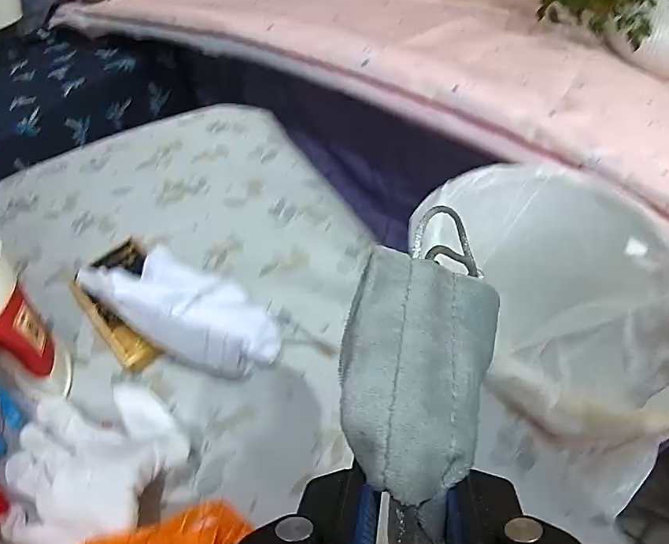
Please report the distance between the lens and the floral table at column 219, row 194. Answer in inches. Format: JSON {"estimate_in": 14.5}
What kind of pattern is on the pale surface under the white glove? A faded floral or leafy print
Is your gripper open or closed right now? Closed on an object
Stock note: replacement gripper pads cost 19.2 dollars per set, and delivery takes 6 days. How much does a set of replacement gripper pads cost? A set of replacement gripper pads costs 19.2 dollars.
What's the camera depth reading for the surface at column 558, row 176, in inches? Format: JSON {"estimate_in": 15.1}
Estimate the depth separation of the spot at column 14, row 115 relative to the grey drawstring pouch at column 419, row 375. Answer in inches. Format: JSON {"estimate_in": 18.2}
distance from camera to the spot at column 6, row 312, in inches? Format: JSON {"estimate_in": 8.2}
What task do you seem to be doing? Moving a grey fabric pouch
